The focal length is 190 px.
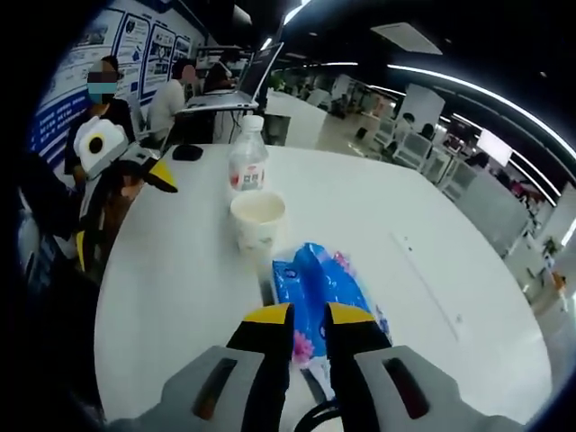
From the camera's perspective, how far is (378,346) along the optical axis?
0.202 ft

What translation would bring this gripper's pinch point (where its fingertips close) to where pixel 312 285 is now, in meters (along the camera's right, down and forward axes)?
(-0.004, 0.016, 0.071)

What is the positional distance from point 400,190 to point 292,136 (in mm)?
1677

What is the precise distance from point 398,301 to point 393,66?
5502 millimetres

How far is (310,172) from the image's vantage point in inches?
21.27

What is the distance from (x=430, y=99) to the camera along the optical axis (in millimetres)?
3259

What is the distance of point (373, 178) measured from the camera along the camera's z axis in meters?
0.629

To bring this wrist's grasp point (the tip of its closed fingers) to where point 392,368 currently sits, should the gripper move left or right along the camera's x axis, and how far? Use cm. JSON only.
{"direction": "right", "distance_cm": 1.9}

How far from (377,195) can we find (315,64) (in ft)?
18.855

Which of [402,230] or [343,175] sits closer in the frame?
[402,230]

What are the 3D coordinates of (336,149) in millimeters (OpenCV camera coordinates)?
(517, -1202, 3109)

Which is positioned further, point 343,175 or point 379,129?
point 379,129

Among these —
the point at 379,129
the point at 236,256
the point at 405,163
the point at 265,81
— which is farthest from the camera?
the point at 379,129

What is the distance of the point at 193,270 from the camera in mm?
231

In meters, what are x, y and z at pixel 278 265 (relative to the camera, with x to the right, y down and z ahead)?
(-0.033, 0.055, 0.228)

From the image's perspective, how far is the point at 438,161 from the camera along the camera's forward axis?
282.3 centimetres

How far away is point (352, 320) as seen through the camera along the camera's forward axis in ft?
0.277

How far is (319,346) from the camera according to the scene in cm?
14.4

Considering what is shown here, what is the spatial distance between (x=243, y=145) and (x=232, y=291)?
8.05 inches

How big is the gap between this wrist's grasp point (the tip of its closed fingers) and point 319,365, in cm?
10.7

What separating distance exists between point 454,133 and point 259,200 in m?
3.914

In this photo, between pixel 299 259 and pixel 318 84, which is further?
pixel 318 84

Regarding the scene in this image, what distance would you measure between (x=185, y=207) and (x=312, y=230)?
0.252m

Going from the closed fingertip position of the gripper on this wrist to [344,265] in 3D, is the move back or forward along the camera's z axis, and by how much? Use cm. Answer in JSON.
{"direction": "forward", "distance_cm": 11.5}

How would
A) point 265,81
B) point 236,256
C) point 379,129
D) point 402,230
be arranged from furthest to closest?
point 379,129 → point 265,81 → point 402,230 → point 236,256

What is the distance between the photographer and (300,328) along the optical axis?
16.1cm

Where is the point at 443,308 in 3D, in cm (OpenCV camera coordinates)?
(26.5, 17.1, 27.0)
